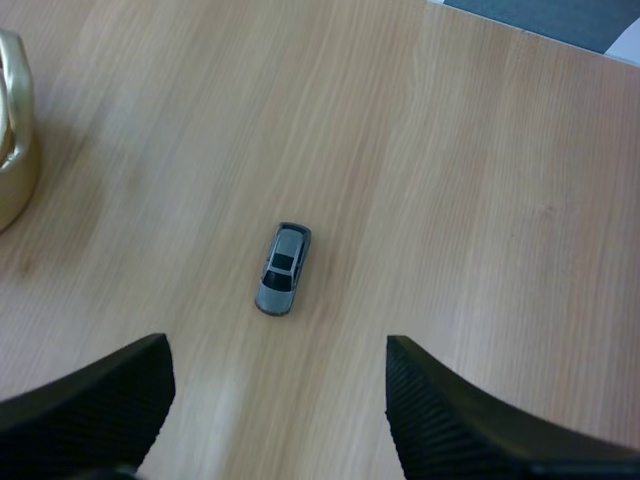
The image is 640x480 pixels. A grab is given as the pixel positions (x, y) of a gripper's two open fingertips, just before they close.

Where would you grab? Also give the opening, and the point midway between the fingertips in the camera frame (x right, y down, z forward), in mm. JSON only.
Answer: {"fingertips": [[252, 260], [314, 278]], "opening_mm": 48, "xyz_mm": [-29, 19, 286]}

